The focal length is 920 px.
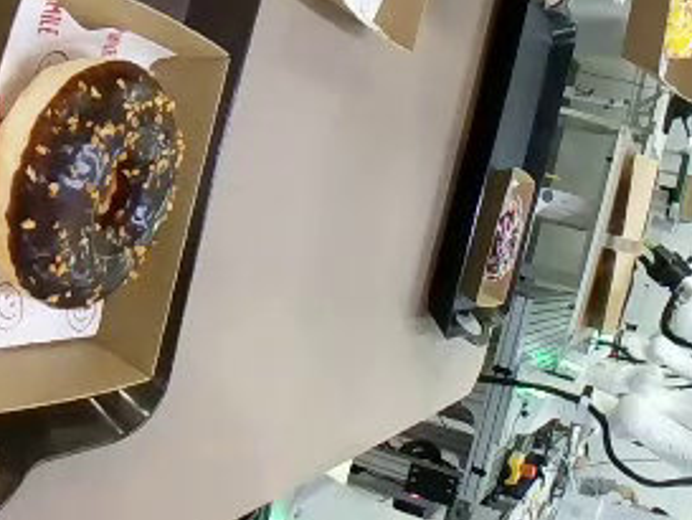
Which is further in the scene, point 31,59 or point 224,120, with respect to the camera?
point 224,120

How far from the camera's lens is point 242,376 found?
1.809 ft

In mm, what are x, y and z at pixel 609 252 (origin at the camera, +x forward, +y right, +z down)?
(2452, 724, -22)

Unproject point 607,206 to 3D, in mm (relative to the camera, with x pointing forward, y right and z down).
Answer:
(2409, 704, -145)

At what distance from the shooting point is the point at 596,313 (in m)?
2.478

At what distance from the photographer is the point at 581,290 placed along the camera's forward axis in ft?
7.873

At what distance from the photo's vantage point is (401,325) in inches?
32.43

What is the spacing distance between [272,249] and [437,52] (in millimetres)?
261

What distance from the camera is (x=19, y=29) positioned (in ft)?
0.923

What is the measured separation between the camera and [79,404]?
38.4 centimetres

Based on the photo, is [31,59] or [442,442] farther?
[442,442]

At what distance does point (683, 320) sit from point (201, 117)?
7.837 ft

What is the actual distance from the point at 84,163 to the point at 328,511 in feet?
2.785

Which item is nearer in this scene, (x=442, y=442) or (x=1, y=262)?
(x=1, y=262)

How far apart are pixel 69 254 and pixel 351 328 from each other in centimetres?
41.2

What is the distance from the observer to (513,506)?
2675mm

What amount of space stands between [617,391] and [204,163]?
7.843 feet

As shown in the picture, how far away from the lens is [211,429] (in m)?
0.533

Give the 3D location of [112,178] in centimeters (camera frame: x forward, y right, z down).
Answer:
(32.1, -8.4, -2.9)

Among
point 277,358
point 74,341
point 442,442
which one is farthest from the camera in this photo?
point 442,442

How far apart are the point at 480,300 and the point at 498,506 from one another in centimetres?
191.1

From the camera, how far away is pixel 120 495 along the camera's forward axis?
0.455 meters

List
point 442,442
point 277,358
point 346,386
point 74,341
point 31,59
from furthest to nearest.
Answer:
point 442,442
point 346,386
point 277,358
point 74,341
point 31,59
